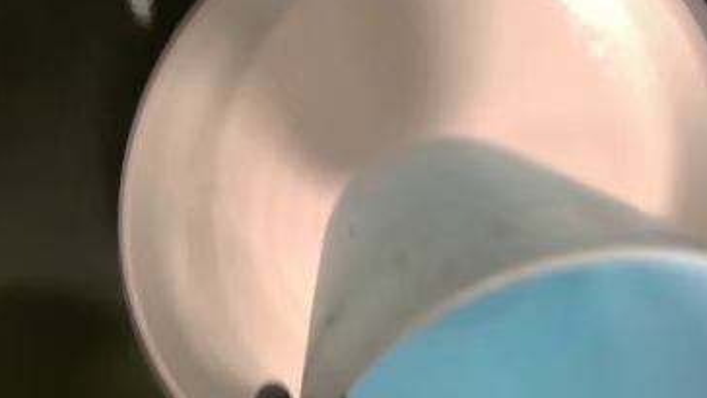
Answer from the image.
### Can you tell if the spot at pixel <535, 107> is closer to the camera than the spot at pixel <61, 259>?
no

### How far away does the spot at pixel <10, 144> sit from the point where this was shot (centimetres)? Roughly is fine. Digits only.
17

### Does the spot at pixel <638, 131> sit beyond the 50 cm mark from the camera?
no

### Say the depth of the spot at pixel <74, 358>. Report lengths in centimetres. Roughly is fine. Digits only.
19

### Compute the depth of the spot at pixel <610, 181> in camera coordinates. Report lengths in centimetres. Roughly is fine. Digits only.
22

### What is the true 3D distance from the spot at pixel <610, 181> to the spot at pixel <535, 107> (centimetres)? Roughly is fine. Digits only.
4

